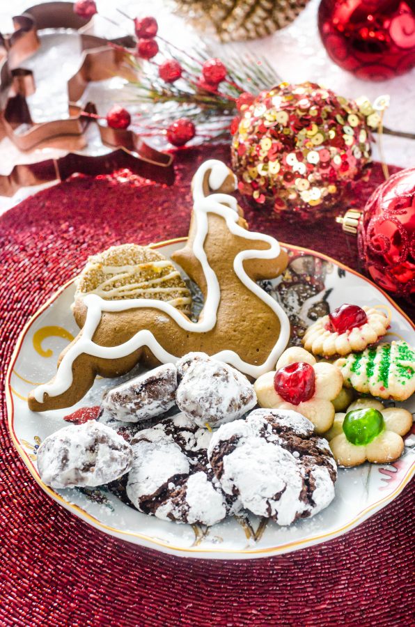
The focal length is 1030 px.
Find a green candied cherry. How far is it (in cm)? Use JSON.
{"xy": [363, 426], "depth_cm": 46.2}
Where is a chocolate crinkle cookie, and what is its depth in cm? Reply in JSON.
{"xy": [274, 465], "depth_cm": 44.5}
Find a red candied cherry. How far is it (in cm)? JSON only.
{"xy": [295, 382], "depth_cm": 47.3}
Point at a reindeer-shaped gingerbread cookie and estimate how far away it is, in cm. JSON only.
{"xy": [166, 327], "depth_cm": 50.5}
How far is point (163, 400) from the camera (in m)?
0.474
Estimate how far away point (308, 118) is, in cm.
53.6
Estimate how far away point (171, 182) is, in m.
0.624
